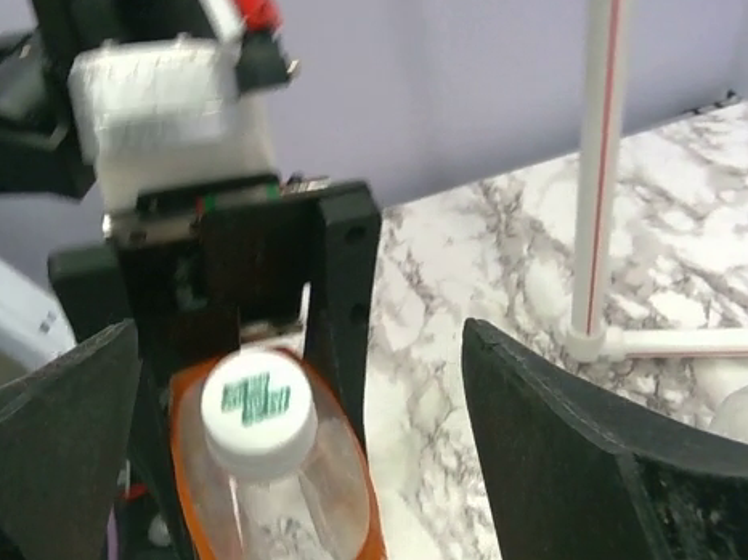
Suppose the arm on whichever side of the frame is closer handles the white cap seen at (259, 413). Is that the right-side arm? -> No.
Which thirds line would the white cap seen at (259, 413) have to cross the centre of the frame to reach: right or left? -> Right.
